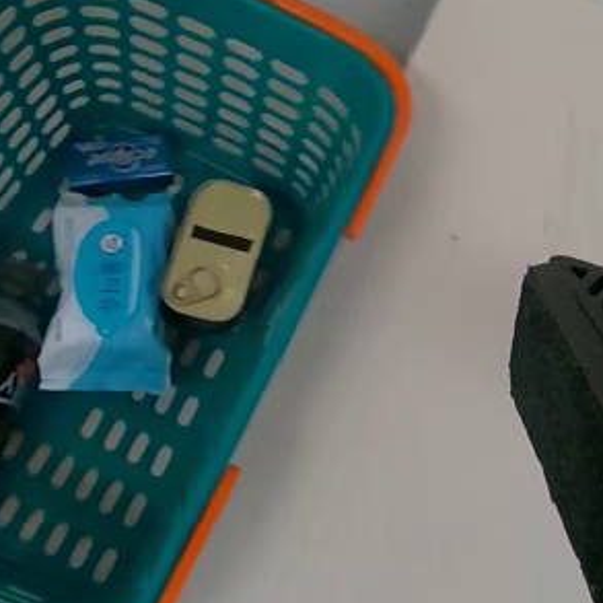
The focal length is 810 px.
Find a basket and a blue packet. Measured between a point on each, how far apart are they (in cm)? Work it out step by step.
Basket: pixel (58, 25), depth ≈ 53.2 cm
Blue packet: pixel (103, 344), depth ≈ 51.2 cm
Offset in the image plane ≈ 21.1 cm
Depth offset = 53.2 − 51.2 = 2.0 cm
Total distance = √(offset in the image plane² + depth offset²) = √(21.1² + 2.0²) = 21.2 cm
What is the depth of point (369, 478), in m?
0.413
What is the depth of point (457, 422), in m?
0.428
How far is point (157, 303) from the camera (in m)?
0.532
